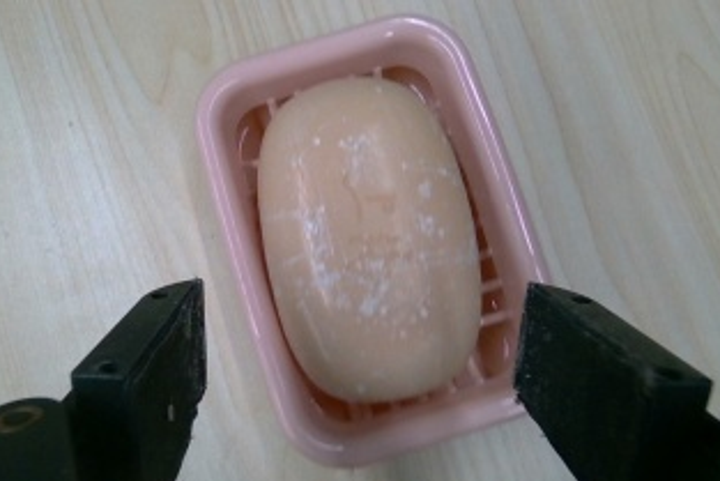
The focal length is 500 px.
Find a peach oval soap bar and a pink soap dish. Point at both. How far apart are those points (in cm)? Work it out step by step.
Peach oval soap bar: pixel (362, 235), depth ≈ 12.7 cm
Pink soap dish: pixel (221, 127), depth ≈ 14.2 cm
Offset in the image plane ≈ 5.0 cm
Depth offset = 14.2 − 12.7 = 1.5 cm
Distance = √(offset in the image plane² + depth offset²) = √(5.0² + 1.5²) = 5.2 cm
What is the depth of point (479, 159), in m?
0.14
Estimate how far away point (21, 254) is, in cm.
17.4
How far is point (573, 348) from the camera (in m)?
0.08
